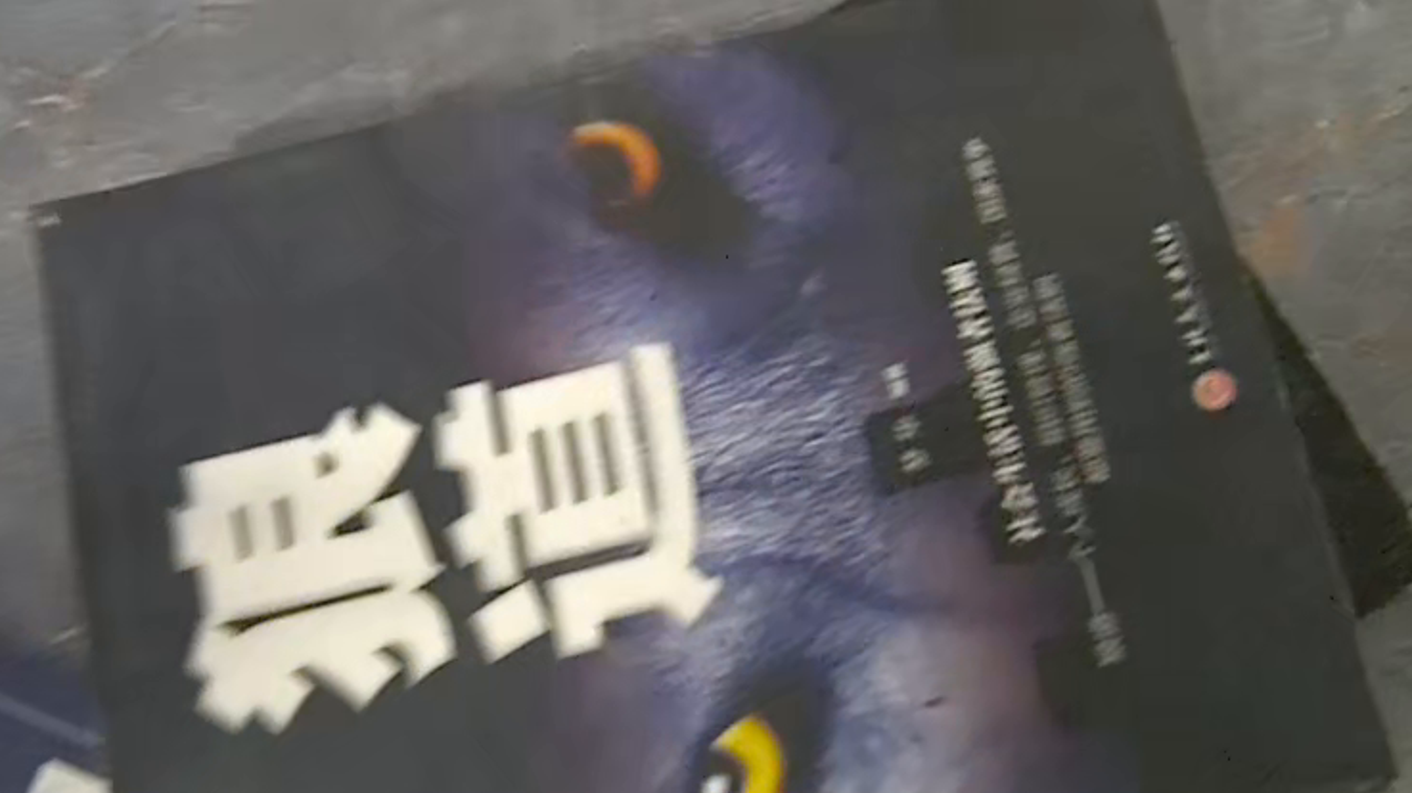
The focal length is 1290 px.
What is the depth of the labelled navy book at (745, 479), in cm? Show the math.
Physical size ≈ 21.1 cm
Edge pixels: (90, 633), (1273, 356)
Size in pixels = √((1273 - 90)² + (633 - 356)²) = 1215 px
Depth = focal length × physical size / size in pixels = 1290 × 21.1 / 1215 = 22.4 cm
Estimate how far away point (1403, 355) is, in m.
0.241
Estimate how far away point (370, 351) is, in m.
0.239
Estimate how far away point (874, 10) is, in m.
0.241
